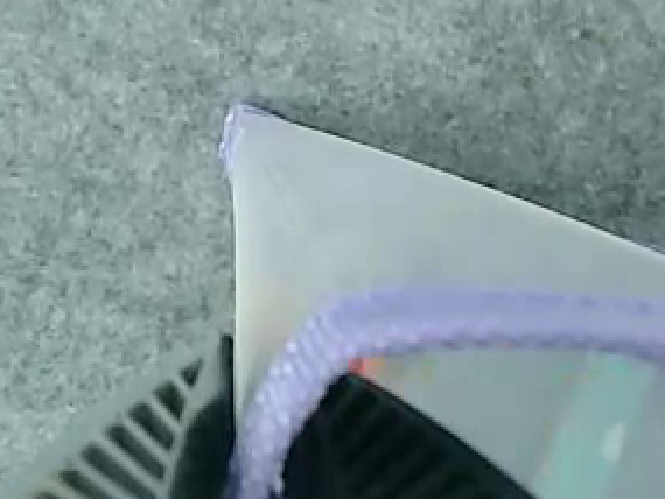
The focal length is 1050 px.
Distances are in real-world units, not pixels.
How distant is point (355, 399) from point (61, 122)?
19.3 cm

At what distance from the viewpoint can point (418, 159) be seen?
1.010ft

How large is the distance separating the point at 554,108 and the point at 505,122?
0.016 metres

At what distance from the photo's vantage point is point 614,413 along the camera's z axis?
0.931 feet

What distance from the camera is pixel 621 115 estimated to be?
1.045ft

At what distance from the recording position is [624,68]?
1.048 feet

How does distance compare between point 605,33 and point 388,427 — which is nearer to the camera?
point 388,427

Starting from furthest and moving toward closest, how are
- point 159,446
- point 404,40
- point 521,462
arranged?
point 404,40
point 521,462
point 159,446

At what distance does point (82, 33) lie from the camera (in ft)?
0.961

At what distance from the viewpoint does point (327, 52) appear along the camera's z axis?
30.4cm

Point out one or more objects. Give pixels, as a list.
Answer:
- clear wall (563, 434)

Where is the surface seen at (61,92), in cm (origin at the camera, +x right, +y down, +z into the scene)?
(-7.5, -4.4, 29.1)

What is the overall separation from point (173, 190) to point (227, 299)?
34mm

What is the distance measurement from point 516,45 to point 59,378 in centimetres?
16.3

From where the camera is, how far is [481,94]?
0.311 meters

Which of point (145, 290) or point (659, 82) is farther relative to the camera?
point (659, 82)

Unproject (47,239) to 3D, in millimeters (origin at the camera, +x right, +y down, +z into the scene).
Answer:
(-78, -3, 288)

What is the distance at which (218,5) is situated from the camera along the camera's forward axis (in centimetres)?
30.0
